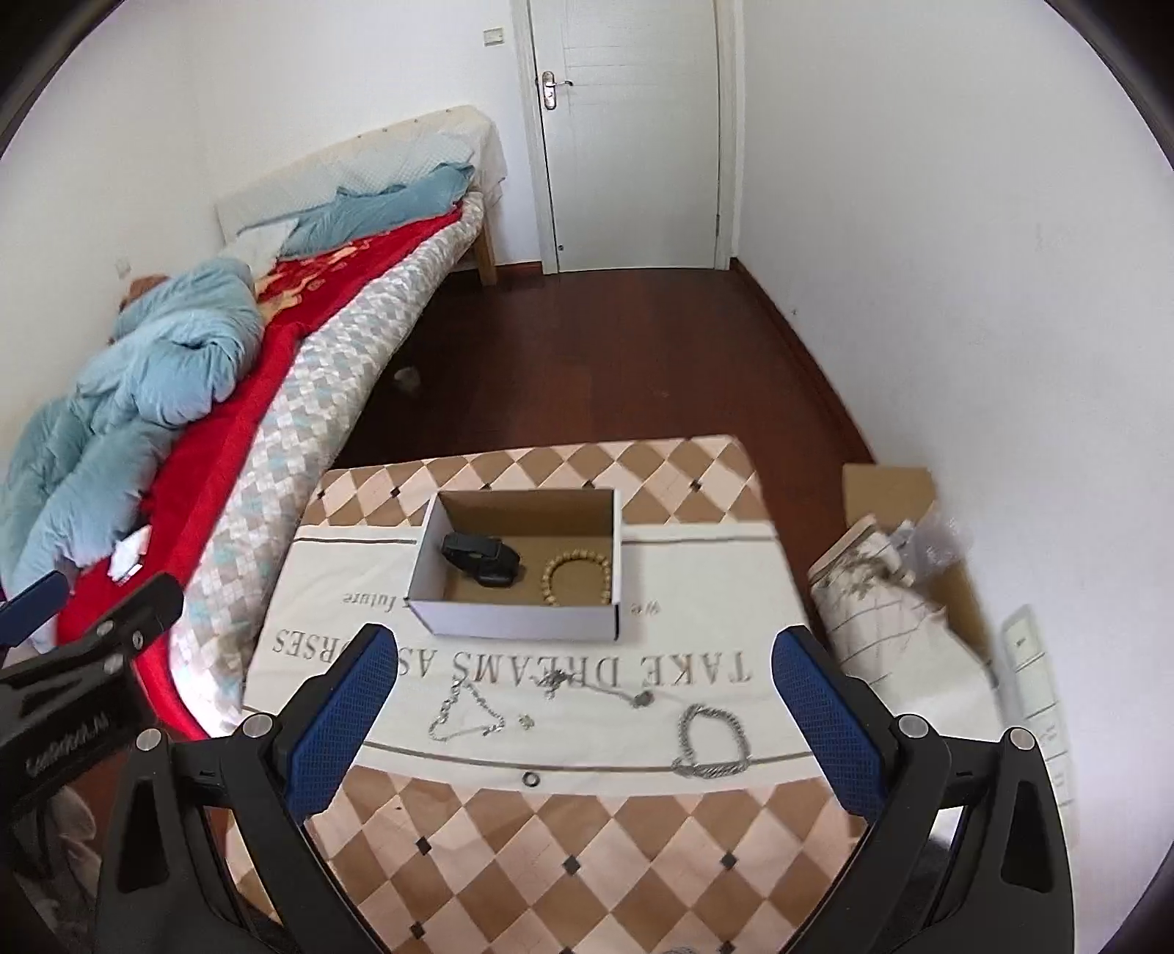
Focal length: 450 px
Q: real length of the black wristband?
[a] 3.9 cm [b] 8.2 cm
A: b
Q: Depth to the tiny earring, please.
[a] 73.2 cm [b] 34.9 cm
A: b
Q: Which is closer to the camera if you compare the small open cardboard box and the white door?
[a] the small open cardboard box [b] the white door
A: a
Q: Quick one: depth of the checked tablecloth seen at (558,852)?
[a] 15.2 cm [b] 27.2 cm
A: b
